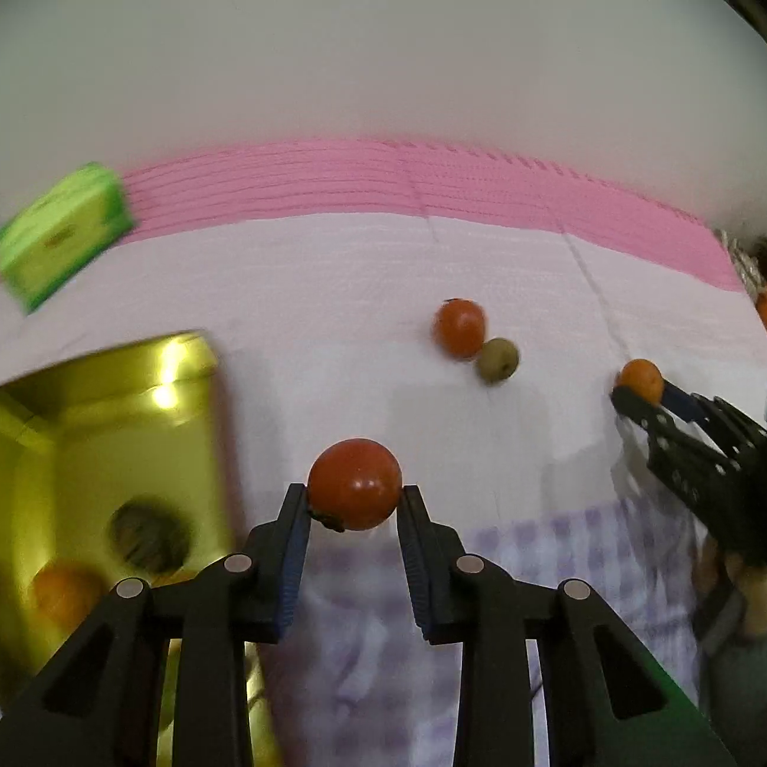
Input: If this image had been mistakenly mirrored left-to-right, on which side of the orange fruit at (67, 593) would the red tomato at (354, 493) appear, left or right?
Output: left
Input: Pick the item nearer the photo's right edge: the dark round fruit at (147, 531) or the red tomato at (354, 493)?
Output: the red tomato
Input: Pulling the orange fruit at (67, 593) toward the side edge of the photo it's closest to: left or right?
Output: left
